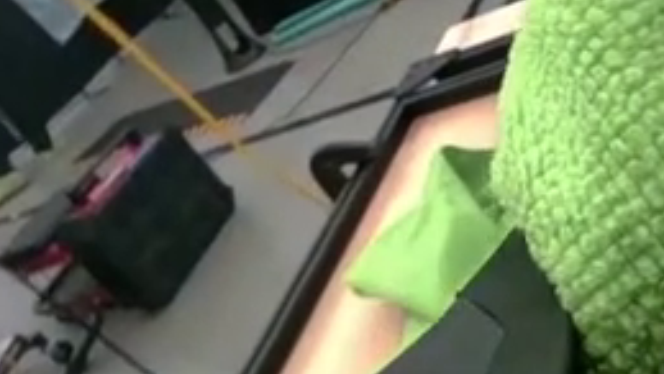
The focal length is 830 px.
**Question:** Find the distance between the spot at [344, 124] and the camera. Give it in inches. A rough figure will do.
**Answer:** 130 in

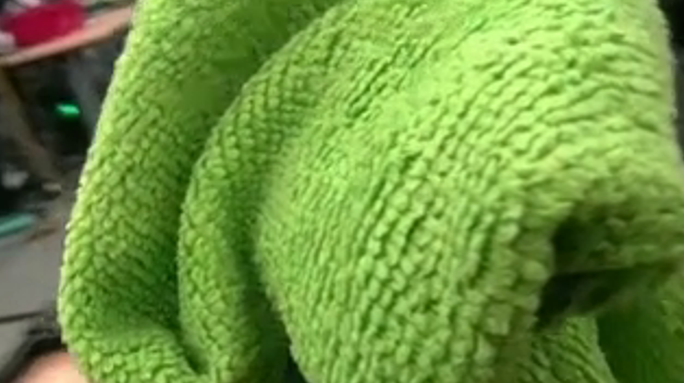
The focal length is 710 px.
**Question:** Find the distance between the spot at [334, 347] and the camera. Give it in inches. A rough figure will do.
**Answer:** 3 in

